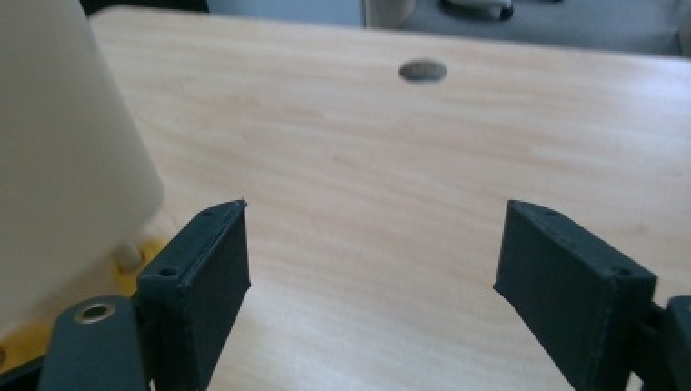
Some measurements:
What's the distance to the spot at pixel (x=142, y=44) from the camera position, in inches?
Its depth is about 21 inches.
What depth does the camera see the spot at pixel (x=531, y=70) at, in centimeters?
39 centimeters, roughly.
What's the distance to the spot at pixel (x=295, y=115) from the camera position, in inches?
Roughly 15 inches from the viewpoint.
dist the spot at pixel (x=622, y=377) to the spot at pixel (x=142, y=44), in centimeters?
I'd say 60 centimeters.
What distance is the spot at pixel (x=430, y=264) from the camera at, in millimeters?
I'd estimate 240 millimeters.
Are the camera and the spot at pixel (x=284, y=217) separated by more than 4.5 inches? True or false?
True
